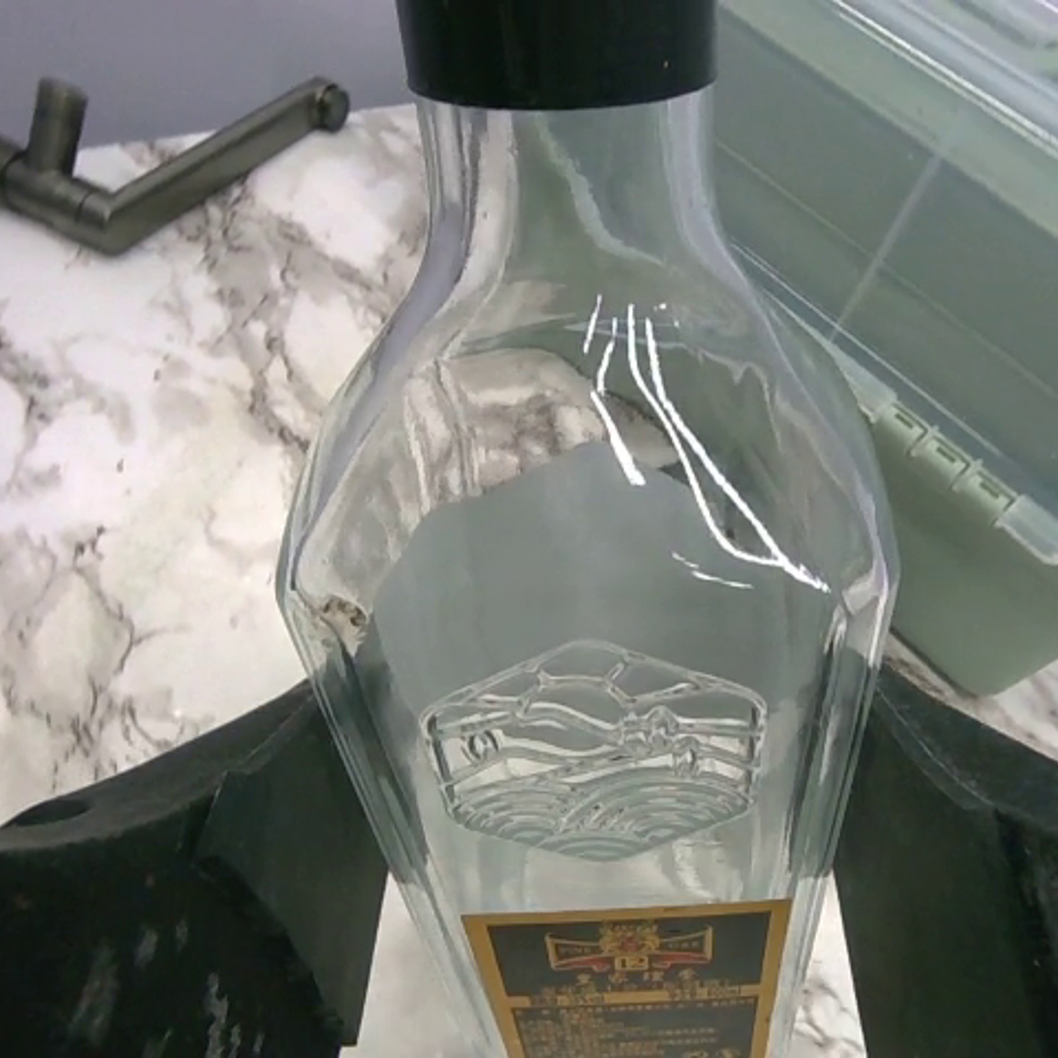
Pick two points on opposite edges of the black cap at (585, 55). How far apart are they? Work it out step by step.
True size ≈ 3.0 cm
Edges: (406, 55), (713, 55)
Size in the image = 713 − 406 = 307 px
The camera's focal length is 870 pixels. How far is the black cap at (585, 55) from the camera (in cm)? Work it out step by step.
Distance = focal length × true size / size in the image = 870 × 3.0 / 307 = 8.5 cm
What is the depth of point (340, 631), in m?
0.094
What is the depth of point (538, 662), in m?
0.093
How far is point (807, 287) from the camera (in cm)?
33.8
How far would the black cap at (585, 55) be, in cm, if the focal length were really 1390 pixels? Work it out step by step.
Distance = focal length × true size / size in the image = 1390 × 3.0 / 307 = 13.6 cm
